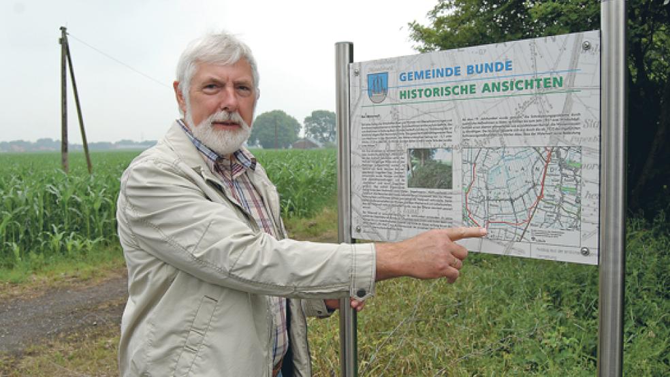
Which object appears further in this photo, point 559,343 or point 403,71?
point 559,343

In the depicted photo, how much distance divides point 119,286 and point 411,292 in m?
3.64

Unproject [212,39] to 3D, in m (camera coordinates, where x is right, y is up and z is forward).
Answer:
(-0.48, 0.58, 2.13)

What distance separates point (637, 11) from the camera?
21.4 ft

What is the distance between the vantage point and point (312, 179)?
1262 cm

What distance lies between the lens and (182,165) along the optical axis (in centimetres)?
190

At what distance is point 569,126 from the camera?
6.05 ft

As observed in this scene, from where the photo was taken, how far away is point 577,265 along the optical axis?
5.04m

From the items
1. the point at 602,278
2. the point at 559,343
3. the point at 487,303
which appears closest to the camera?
the point at 602,278

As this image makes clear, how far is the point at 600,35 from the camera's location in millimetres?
1761

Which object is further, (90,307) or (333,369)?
(90,307)

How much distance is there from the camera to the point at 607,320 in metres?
1.84

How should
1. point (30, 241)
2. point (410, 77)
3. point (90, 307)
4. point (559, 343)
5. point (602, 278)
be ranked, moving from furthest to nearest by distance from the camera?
point (30, 241), point (90, 307), point (559, 343), point (410, 77), point (602, 278)

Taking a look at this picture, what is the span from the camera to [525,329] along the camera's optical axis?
3.76 metres

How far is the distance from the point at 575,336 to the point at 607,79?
255 centimetres

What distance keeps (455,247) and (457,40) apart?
9.25 meters

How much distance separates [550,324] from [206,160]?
9.11 feet

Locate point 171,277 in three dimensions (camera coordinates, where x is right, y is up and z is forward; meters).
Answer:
(-0.56, -0.30, 1.87)

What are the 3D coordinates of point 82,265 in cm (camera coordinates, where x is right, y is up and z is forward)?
(-331, -100, 722)

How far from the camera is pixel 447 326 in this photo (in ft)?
13.8

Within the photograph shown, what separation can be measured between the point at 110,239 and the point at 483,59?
24.6 ft

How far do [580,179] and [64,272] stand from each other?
6.76m
